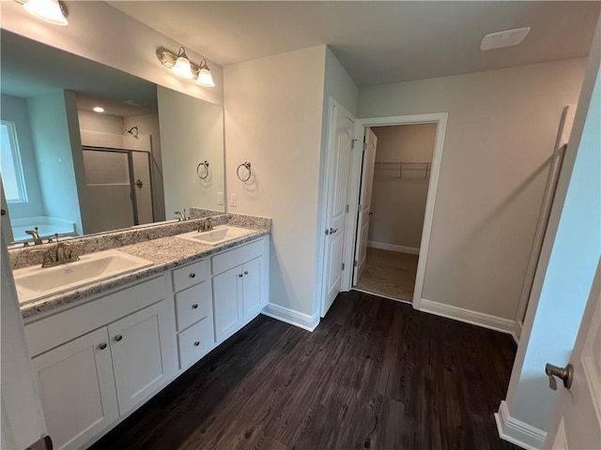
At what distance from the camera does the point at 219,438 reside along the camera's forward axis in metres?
1.45

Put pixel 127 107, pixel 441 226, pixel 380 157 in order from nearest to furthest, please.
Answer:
pixel 127 107 < pixel 441 226 < pixel 380 157

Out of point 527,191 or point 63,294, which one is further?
point 527,191

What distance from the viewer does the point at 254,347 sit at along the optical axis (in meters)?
2.18

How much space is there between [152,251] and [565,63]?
3475 mm

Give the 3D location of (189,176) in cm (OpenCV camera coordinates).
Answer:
(-104, -45, 240)

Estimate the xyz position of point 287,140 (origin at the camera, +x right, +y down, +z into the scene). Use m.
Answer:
(-0.11, -0.74, 2.21)

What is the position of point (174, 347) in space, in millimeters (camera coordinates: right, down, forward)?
(-825, 800, 1672)

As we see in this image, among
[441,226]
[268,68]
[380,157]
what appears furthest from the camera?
[380,157]

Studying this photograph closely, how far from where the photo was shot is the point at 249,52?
6.89 ft

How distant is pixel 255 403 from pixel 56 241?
1.58 m

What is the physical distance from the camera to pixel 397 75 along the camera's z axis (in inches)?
96.3

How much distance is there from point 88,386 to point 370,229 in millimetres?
4763

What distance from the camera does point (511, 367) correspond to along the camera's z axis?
6.74 ft

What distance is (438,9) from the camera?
149 centimetres

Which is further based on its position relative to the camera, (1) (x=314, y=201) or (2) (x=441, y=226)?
(2) (x=441, y=226)

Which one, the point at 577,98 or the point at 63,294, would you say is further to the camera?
the point at 577,98

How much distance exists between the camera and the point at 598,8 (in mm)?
1410

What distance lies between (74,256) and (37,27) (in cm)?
123

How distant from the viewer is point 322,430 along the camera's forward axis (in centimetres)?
151

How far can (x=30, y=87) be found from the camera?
1384 mm

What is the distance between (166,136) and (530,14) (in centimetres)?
260

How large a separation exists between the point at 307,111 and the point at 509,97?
70.3 inches
